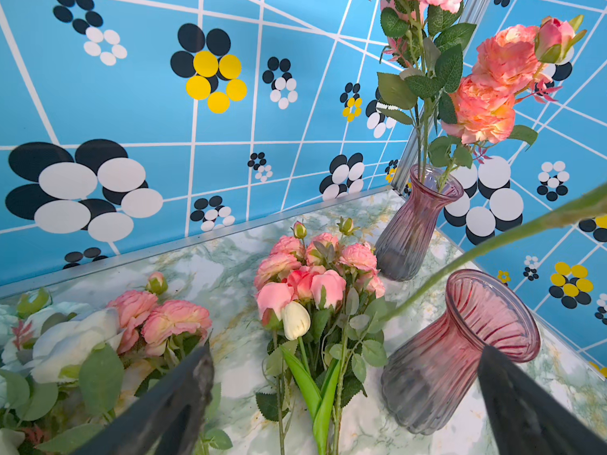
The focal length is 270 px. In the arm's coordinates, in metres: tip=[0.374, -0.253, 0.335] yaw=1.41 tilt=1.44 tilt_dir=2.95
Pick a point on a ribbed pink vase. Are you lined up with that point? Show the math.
Ribbed pink vase: at (428, 377)
Where the gripper would land if lowered straight down: below the image
Error right in the image ≈ 0.172 m
Error up in the image ≈ 0.114 m
Image right, in the arm's axes = (cos(yaw), sin(yaw)) = (cos(1.41), sin(1.41)) = (0.160, 0.987)
Image up, in the arm's axes = (-sin(yaw), cos(yaw)) = (-0.987, 0.160)
Move = error right × image right + error up × image up = 0.172 × (0.160, 0.987) + 0.114 × (-0.987, 0.160) = (-0.085, 0.188) m
Goal = tip + move = (0.374, -0.253) + (-0.085, 0.188) = (0.289, -0.065) m
Length of the move = √((-0.085)² + 0.188²) = 0.206 m
Lined up (within 0.02 m)? 0.206 ≥ 0.02, so no
